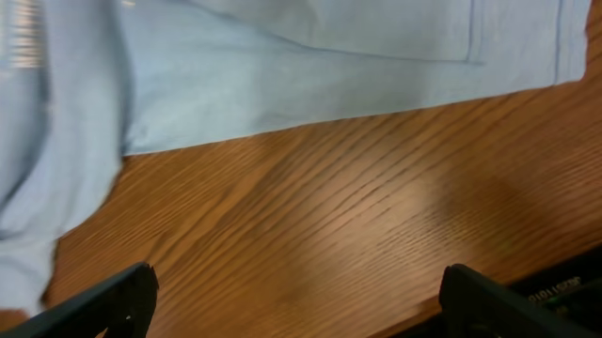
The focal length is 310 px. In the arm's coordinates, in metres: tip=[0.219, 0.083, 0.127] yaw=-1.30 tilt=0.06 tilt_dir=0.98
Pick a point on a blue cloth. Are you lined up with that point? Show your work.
Blue cloth: pixel (164, 74)
Spot straight below the gripper: (307, 144)
Error right in the picture ~ -0.100 m
Error up in the picture ~ 0.050 m
Picture right, in the arm's axes = (cos(yaw), sin(yaw)) = (cos(-1.30), sin(-1.30)) = (0.267, -0.964)
Picture up, in the arm's axes = (-sin(yaw), cos(yaw)) = (0.964, 0.267)
Move = error right * picture right + error up * picture up = -0.100 * (0.267, -0.964) + 0.050 * (0.964, 0.267) = (0.021, 0.110) m
Target = tip + move = (0.219, 0.083) + (0.021, 0.110) = (0.240, 0.193) m
Length of the move = sqrt(0.021**2 + 0.110**2) = 0.112 m
Lined up (within 0.02 m)? 0.112 >= 0.02, so no
